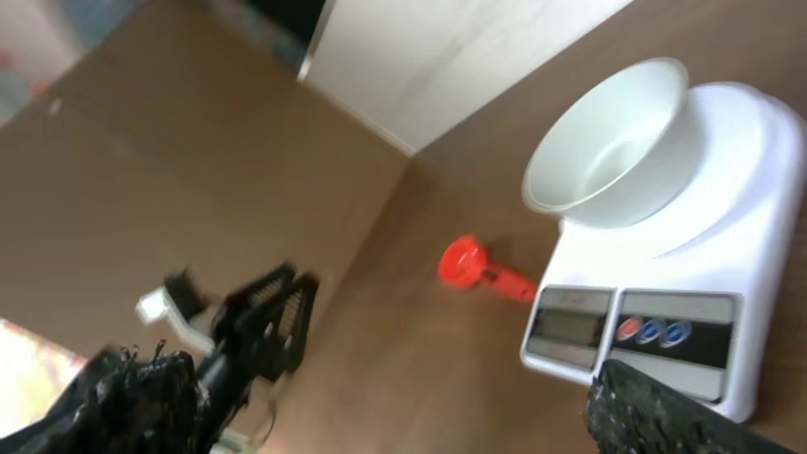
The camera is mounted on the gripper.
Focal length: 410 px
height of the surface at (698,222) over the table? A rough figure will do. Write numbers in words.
Three centimetres
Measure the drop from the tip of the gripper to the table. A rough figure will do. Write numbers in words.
Nineteen centimetres
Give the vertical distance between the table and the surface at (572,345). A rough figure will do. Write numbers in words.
Two centimetres
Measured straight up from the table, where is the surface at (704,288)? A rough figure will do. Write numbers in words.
Two centimetres
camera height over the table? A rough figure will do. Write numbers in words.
Twenty-three centimetres
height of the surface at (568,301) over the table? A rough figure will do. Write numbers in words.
Two centimetres
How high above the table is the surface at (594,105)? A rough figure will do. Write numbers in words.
Eight centimetres
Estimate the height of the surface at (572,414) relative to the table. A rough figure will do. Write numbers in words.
Zero centimetres
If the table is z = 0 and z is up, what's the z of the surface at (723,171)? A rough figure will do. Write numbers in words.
Four centimetres
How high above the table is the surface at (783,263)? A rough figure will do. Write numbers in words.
Zero centimetres
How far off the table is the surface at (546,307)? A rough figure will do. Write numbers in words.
Two centimetres
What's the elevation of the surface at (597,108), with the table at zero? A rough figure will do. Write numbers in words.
Eight centimetres
